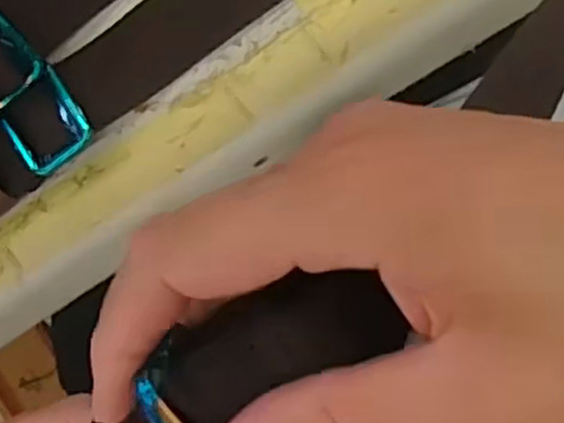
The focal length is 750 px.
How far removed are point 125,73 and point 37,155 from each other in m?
0.050

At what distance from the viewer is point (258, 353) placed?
0.187 m

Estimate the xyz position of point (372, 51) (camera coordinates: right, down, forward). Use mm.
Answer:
(35, -64, 294)

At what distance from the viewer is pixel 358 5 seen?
291 mm

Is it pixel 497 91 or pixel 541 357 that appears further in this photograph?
pixel 497 91

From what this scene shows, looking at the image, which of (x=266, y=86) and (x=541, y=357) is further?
(x=266, y=86)

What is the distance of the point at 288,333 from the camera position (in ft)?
0.610

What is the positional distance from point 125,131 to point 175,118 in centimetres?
2.3

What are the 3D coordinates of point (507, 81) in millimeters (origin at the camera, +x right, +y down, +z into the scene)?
(81, -47, 274)

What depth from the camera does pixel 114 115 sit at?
308 millimetres

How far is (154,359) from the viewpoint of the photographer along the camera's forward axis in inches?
7.22

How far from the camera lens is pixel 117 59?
0.304 meters

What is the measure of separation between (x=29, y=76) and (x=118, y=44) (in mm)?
40

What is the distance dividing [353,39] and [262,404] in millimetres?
161

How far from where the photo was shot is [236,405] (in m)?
0.186

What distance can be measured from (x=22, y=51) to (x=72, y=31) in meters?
0.024

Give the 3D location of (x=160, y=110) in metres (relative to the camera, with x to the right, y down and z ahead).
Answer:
(-0.050, -0.042, 0.305)

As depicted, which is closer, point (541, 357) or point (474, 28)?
point (541, 357)

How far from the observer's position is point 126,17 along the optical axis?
300 millimetres

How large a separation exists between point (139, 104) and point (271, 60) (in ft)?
0.192

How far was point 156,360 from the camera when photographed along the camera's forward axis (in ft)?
0.604
